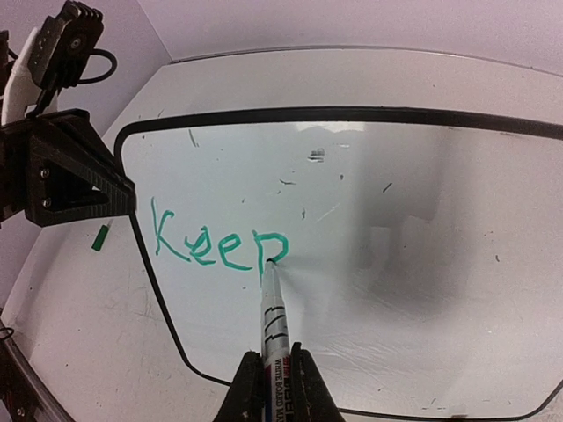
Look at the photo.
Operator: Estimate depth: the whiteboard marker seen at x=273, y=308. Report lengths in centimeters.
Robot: 11.4
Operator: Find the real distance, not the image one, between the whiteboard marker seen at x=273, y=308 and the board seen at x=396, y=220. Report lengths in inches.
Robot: 2.4
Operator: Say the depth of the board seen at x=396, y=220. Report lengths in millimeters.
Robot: 115
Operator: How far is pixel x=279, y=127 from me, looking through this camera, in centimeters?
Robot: 11.6
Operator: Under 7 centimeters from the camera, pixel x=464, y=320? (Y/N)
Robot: N
